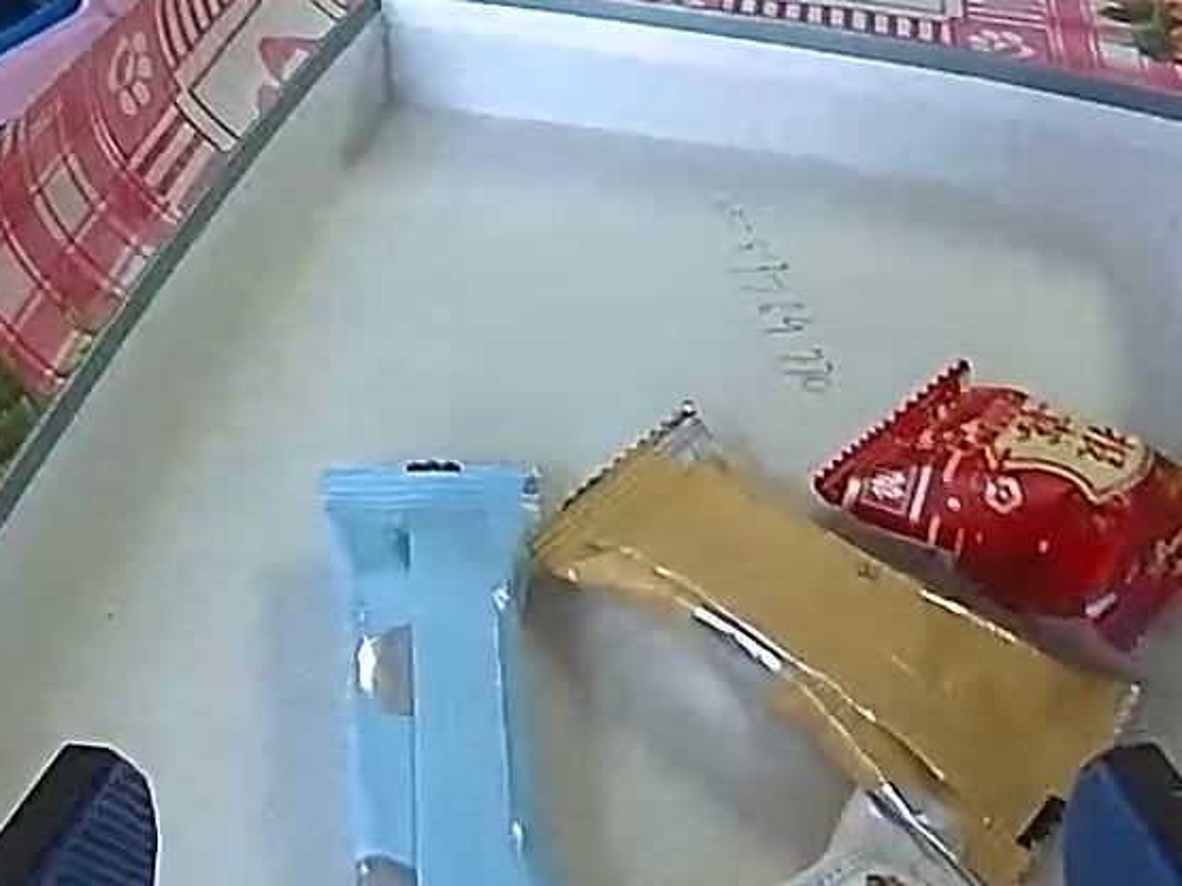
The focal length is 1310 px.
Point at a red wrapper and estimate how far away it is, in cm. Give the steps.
Pixel: (1057, 512)
Edge pixels: (979, 584), (1076, 418)
Size in the image = √((1076 - 979)² + (584 - 418)²) = 192 px
True size ≈ 3.2 cm
Distance from the camera = focal length × true size / size in the image = 1310 × 3.2 / 192 = 21.8 cm
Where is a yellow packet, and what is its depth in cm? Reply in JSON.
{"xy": [938, 706], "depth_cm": 19.0}
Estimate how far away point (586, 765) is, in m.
0.20
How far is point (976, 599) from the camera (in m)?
0.21
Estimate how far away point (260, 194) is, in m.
0.27
